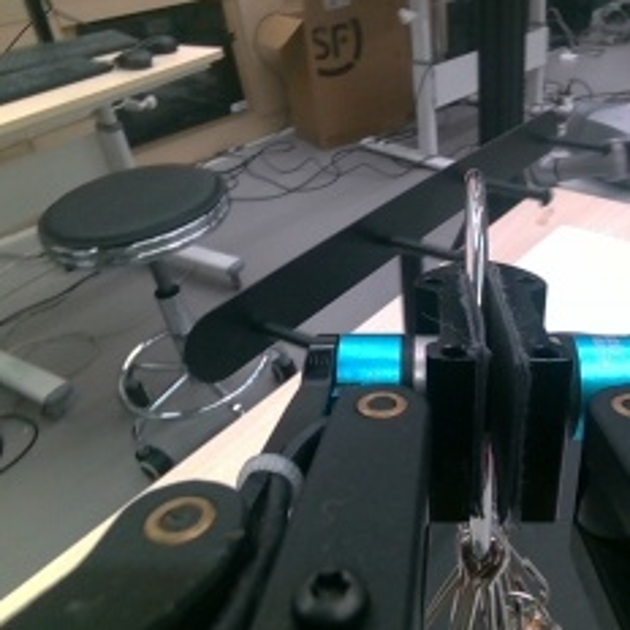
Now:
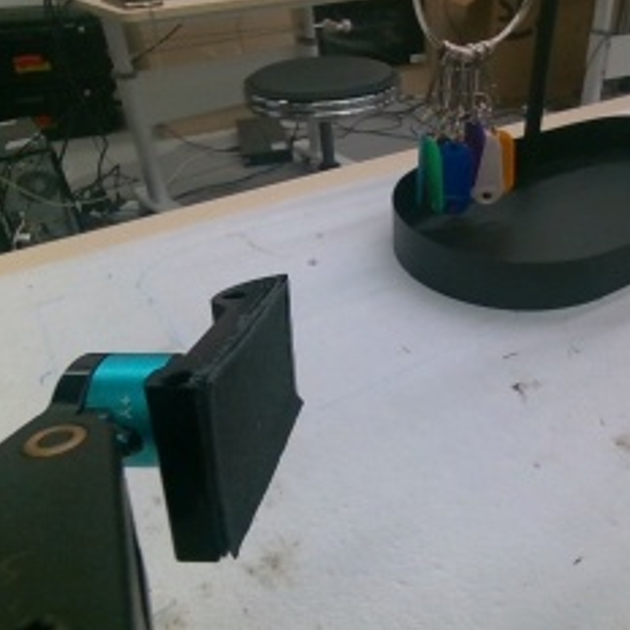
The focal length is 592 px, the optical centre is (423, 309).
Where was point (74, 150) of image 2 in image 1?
out of view
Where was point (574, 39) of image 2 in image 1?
[396, 65]
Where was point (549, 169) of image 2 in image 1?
hidden
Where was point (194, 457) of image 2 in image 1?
on the gripper
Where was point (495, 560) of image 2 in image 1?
out of view
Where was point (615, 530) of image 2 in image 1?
out of view
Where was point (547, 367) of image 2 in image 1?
out of view
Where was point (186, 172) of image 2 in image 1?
out of view
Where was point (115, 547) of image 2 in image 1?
on the gripper
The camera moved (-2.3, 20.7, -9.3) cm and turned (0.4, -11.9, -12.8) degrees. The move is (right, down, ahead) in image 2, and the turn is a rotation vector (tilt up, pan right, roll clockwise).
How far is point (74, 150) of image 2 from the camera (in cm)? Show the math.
Match in image 1: out of view, so can't triangulate
Depth: about 223.9 cm
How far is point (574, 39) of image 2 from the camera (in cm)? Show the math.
Match in image 1: (396, 65)
Lens distortion: small
Corrected for the turn = (396, 65) rotated by (-0.4, 11.9, 12.8) degrees = (575, 79)
Shift in y = 79 - 39 = 40 px
Pixels from centre = 79 - 309 = -230 px
Depth = (focal length * move down - pixels from centre * move ahead) / shift = (592 * 20.7 - (-230) * (-9.3)) / 40 = (12254.4 - 2139) / 40 = 10115.4 / 40 = 252.9 cm
